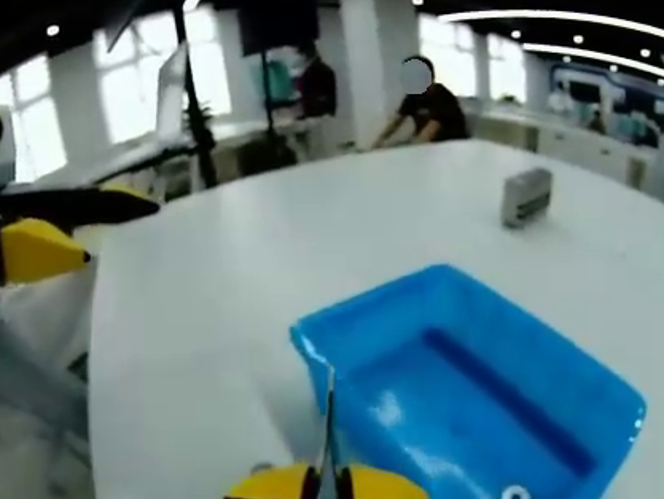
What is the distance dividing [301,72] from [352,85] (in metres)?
1.820

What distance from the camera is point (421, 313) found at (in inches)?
8.96

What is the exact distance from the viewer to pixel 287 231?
440mm

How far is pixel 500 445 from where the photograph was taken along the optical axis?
14.7 cm

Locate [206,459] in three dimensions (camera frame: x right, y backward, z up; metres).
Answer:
(-0.074, -0.157, -0.119)

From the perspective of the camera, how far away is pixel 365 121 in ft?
12.641

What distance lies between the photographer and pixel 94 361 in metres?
0.238

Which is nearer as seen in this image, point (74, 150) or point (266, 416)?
point (266, 416)

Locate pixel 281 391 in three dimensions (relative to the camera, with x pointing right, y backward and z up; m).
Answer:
(-0.033, -0.204, -0.092)

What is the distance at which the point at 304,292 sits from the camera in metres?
0.307

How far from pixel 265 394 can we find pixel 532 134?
3.586m

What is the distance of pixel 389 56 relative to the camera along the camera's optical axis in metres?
3.297

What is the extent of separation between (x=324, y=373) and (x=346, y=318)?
0.148ft

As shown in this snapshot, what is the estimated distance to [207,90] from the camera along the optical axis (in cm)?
347.3

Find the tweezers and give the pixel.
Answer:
(327, 487)

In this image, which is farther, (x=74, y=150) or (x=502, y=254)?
(x=74, y=150)

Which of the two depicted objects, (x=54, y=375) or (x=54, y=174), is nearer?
(x=54, y=375)

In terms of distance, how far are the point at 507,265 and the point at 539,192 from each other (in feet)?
0.531
